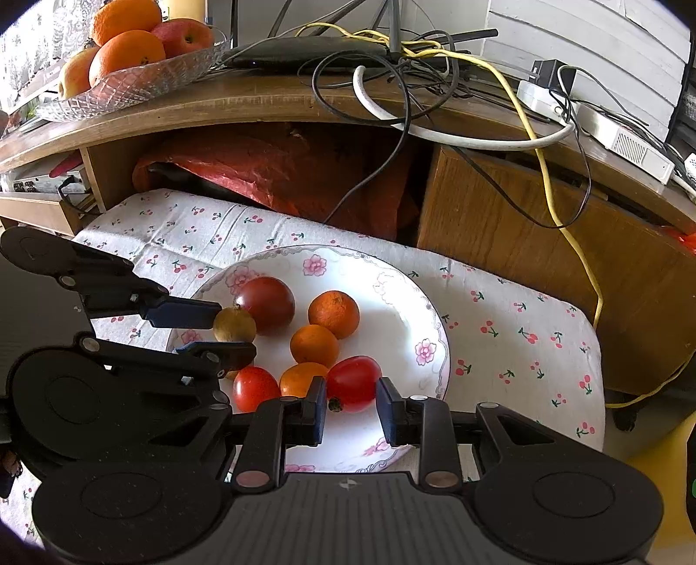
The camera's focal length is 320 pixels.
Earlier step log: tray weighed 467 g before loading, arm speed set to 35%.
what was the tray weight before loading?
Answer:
467 g
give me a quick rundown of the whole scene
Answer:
Black grippers reach over a floral plate of small red, orange and brownish round produce on a patterned tablecloth. Behind it is a curved wooden desk with a glass bowl of fruit, a tangle of cables and some electronic devices.
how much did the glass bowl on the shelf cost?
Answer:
Can't tell from the photo.
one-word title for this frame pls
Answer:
Fruit
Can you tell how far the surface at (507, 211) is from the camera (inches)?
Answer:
It's roughly 9.3 inches from the lens.
